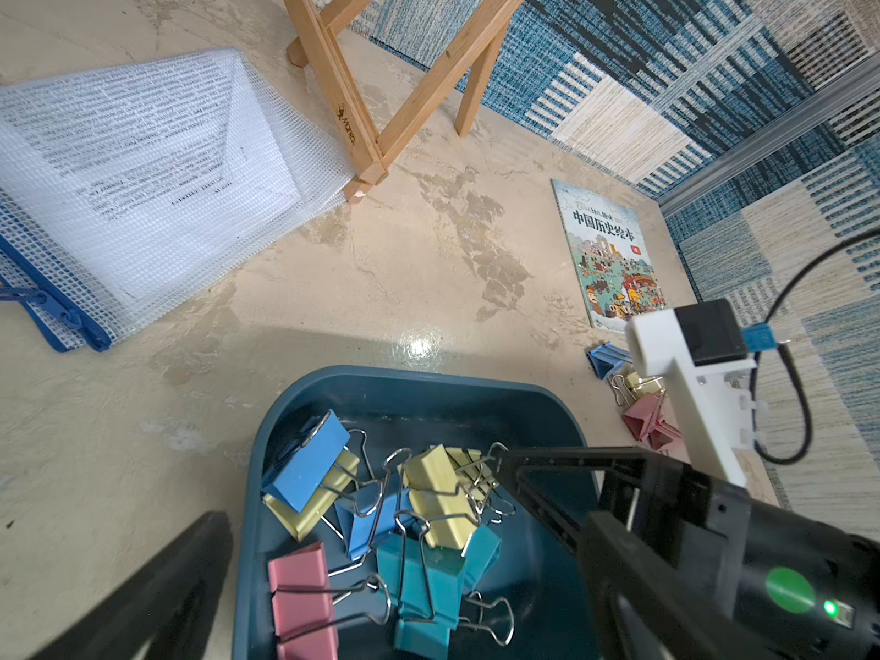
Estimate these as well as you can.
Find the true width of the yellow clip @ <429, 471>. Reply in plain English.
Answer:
3.3 centimeters wide.
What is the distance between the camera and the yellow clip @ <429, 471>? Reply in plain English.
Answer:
Approximately 23.2 centimeters.
